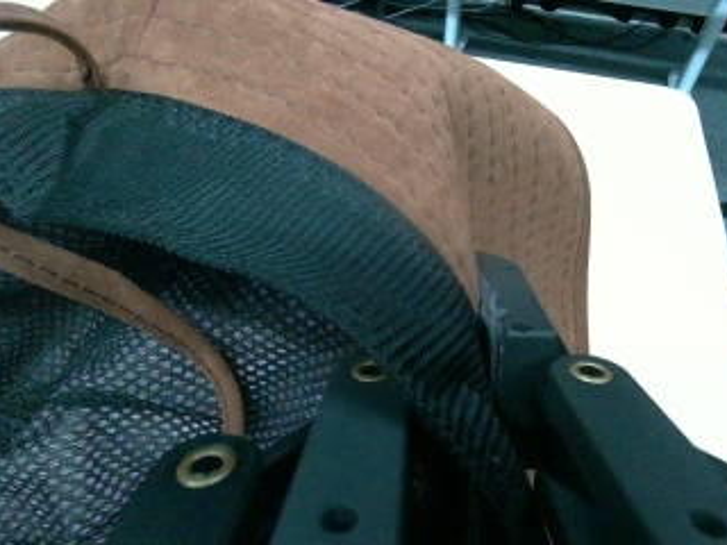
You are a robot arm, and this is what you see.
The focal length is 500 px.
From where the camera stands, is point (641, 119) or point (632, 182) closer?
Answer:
point (632, 182)
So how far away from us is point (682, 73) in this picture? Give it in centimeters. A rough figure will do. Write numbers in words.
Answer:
one hundred forty-five centimetres
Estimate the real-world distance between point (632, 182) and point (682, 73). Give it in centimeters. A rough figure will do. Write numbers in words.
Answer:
one hundred fifty centimetres
